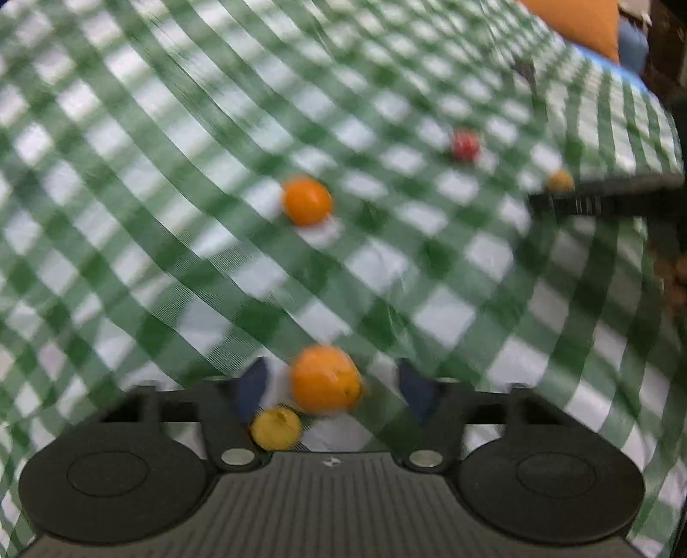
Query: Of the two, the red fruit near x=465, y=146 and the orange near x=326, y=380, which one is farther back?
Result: The red fruit
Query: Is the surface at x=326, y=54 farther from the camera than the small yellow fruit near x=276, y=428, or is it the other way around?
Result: The surface at x=326, y=54
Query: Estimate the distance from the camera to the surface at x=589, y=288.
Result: 7.0 inches
